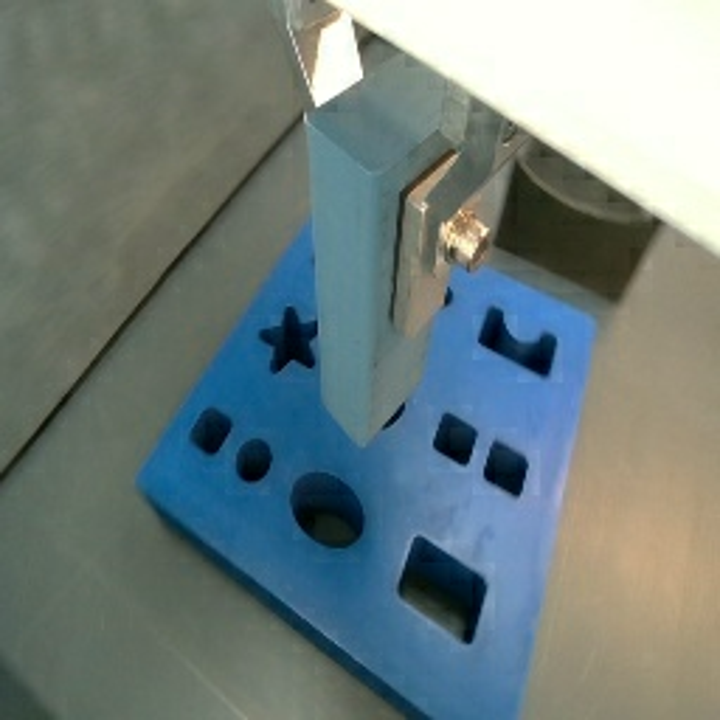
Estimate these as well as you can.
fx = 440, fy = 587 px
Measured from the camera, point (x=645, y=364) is 36.0 cm away.
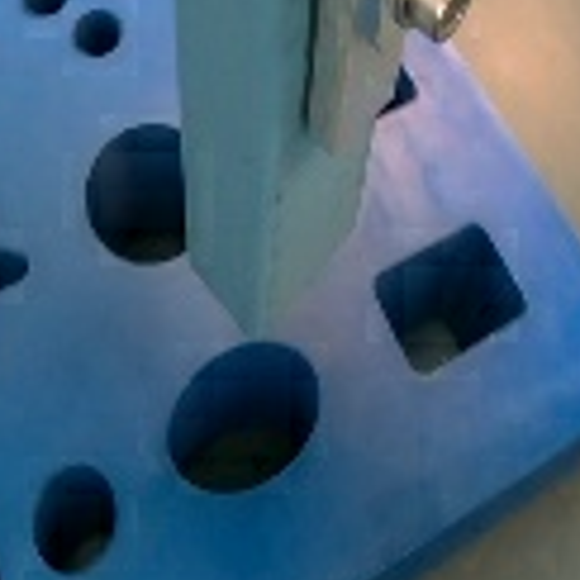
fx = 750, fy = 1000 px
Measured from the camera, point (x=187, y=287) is 23.2 cm away.
